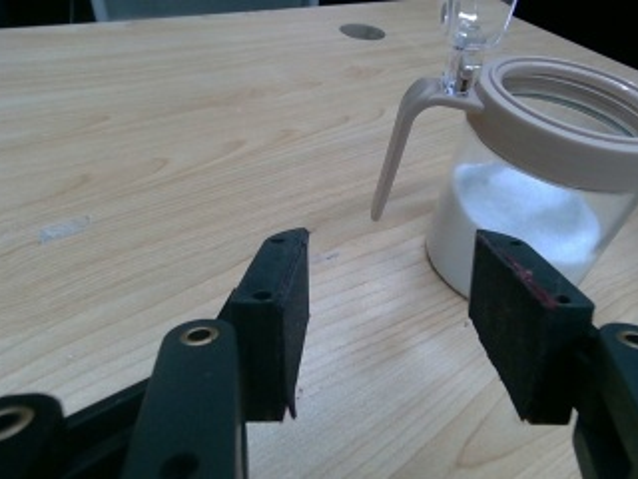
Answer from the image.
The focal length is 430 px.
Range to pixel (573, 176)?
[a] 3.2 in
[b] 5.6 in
[b] 5.6 in
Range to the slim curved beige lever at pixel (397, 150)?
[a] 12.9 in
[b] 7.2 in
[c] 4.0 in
[b] 7.2 in
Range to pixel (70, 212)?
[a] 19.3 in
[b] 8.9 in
[b] 8.9 in
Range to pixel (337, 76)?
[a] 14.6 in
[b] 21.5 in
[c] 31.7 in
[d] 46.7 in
[a] 14.6 in
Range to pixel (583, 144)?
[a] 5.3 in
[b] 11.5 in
[a] 5.3 in
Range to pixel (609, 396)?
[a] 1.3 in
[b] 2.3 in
[b] 2.3 in
